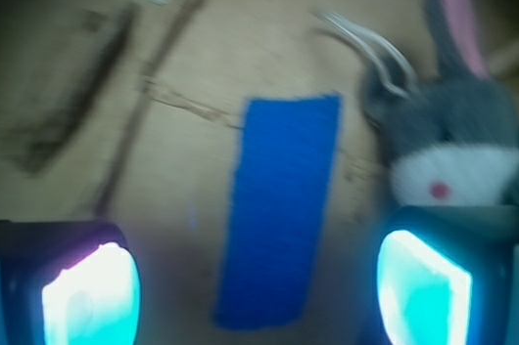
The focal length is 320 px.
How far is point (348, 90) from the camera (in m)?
0.107
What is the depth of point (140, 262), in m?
0.107
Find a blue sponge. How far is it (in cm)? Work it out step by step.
Location: (278, 211)
Endpoints: (231, 202), (323, 218)
Span in the image = √((323 - 231)² + (218 - 202)²) = 93 px
Physical span ≈ 3.0 cm
Depth = focal length · physical span / span in the image = 320 · 3.0 / 93 = 10.3 cm
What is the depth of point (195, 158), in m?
0.110
